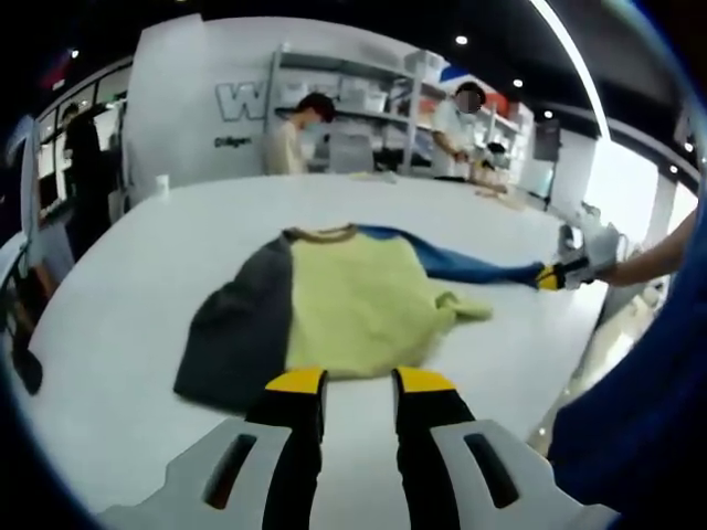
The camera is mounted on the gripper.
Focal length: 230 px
Does pixel [200, 316] lie beyond 40 cm of the camera? Return a boolean.

false

In this picture, how far from the camera is the long-sleeved shirt at [354, 304]? Give it in centimetres. No need to be exact. Digits only.

27

Give the depth of pixel [412, 183] relative to the camera. Give it in centimetres. No need to be exact. Digits only.

117

